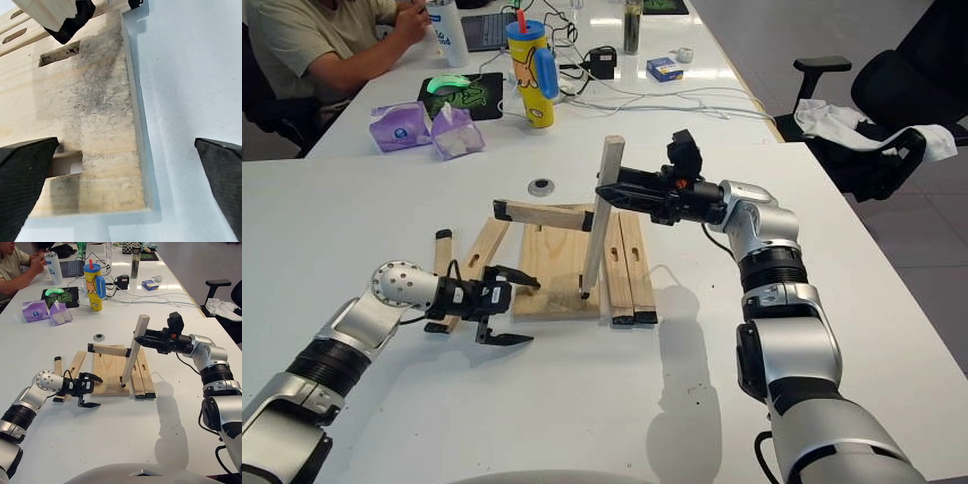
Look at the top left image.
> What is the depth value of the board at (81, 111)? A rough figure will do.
The picture puts the board at (81, 111) at a depth of 10 centimetres.
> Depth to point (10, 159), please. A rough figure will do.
The z-distance from the camera to point (10, 159) is 6 centimetres.
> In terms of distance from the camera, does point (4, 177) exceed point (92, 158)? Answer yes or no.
No
